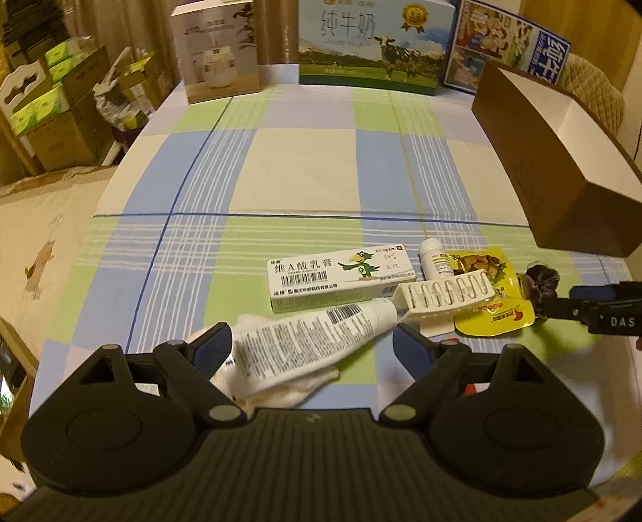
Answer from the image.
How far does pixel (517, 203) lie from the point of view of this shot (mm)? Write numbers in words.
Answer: three hundred forty-two millimetres
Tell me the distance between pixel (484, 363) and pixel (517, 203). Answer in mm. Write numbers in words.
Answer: three hundred sixty millimetres
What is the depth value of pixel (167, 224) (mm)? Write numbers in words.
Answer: three hundred twelve millimetres
